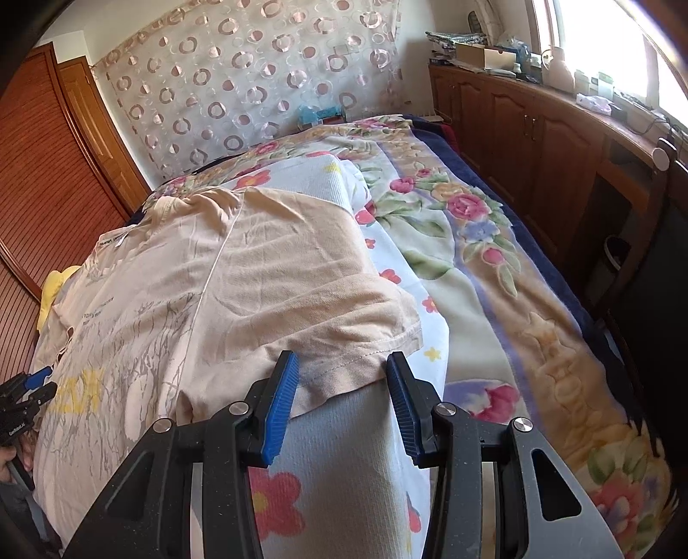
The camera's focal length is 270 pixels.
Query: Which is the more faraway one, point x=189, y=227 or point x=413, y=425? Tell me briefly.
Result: It would be point x=189, y=227.
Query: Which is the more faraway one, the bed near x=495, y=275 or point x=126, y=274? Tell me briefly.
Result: It would be the bed near x=495, y=275.
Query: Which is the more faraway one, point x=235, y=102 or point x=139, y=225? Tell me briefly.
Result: It would be point x=235, y=102.
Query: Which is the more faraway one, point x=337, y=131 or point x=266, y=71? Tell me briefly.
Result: It would be point x=266, y=71.
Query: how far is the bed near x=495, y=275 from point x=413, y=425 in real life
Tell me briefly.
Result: Just about 51.1 cm.
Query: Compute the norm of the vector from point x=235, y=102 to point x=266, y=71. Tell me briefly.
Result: Close to 31.6 cm.
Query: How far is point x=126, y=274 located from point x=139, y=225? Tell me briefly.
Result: I get 13.1 cm.
